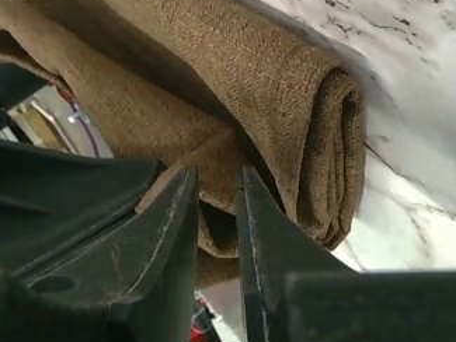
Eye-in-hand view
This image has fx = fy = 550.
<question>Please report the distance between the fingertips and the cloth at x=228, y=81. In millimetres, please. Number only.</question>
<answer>29</answer>
